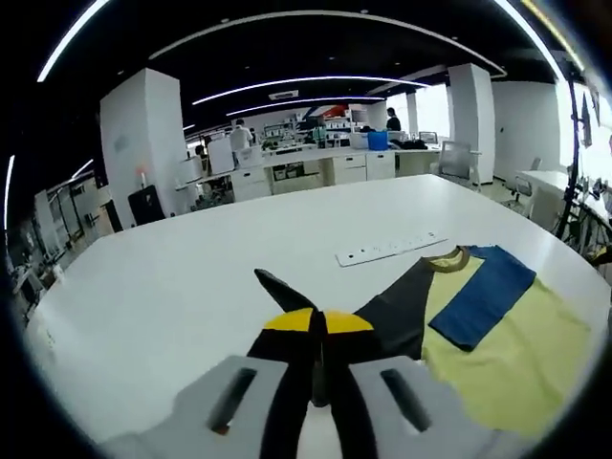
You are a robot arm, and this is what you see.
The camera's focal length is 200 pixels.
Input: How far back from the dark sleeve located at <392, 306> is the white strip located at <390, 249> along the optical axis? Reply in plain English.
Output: The offset in depth of the white strip located at <390, 249> relative to the dark sleeve located at <392, 306> is 151 millimetres.
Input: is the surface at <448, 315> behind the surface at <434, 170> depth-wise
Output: No
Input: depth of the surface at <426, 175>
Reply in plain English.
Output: The range from the camera to the surface at <426, 175> is 1027 millimetres.
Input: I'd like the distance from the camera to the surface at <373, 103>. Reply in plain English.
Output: The range from the camera to the surface at <373, 103> is 5801 millimetres.
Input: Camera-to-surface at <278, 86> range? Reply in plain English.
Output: Measured from the camera, the surface at <278, 86> is 4828 millimetres away.
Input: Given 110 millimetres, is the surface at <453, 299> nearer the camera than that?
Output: No
